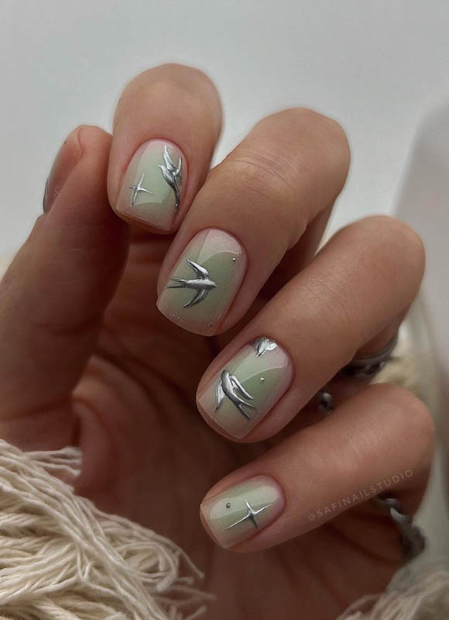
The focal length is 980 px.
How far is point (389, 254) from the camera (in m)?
0.161
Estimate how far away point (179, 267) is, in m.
0.142
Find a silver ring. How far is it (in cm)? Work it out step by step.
Location: (403, 527)
Edges: (385, 496), (419, 554)
Apparent span = sqrt((419 - 385)^2 + (554 - 496)^2) = 67 px
Real span: about 1.2 cm
Depth = focal length * real span / apparent span = 980 * 1.2 / 67 = 17.6 cm
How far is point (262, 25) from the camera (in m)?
0.233
